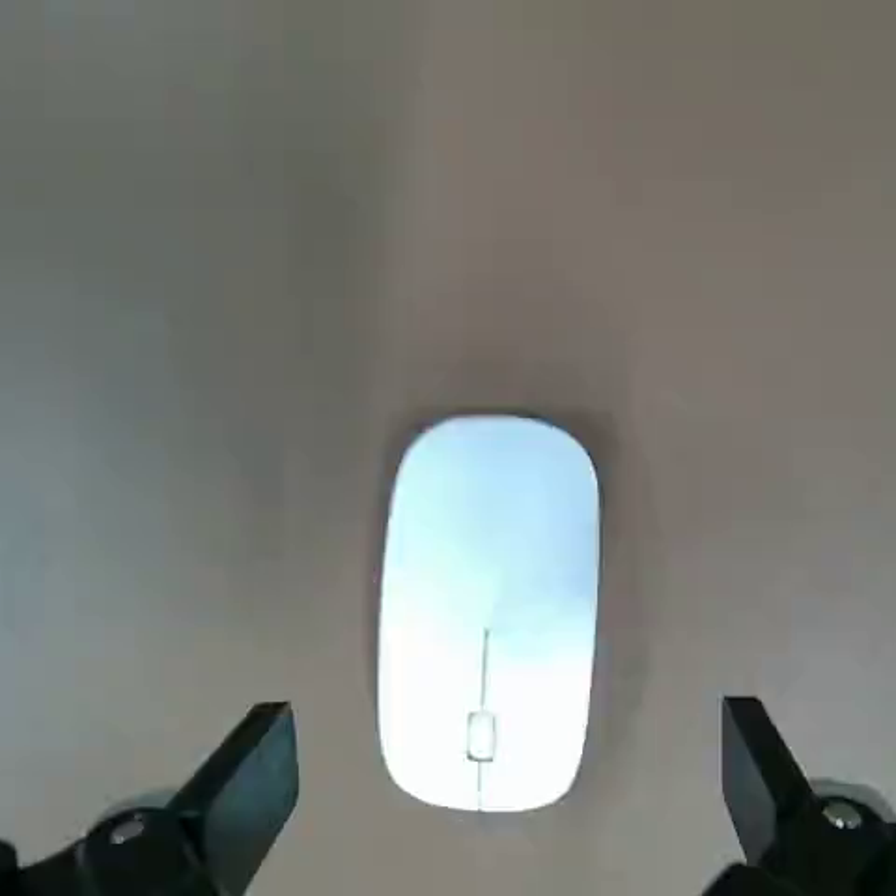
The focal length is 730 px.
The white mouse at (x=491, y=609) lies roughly 45 millimeters from the fingertips.
